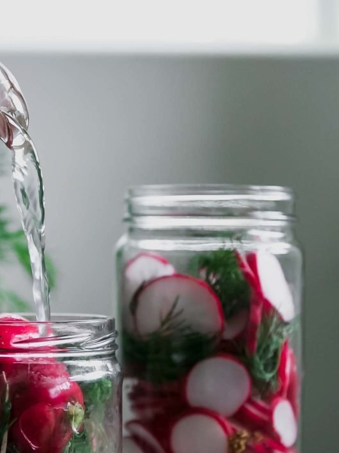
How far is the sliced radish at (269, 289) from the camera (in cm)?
73.1
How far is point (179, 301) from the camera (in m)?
0.724
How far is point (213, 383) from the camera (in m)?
0.719
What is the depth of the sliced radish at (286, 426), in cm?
73.2
